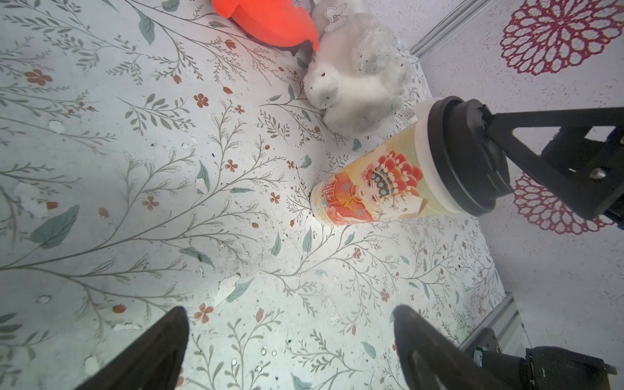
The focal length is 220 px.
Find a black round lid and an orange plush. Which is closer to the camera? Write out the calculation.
Black round lid: pixel (469, 159), depth ~ 14.4 cm
Orange plush: pixel (280, 23), depth ~ 27.4 cm
Comparison: 14.4 < 27.4
Answer: black round lid
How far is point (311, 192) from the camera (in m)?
0.298
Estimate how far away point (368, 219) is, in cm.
22.8
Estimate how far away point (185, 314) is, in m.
0.085
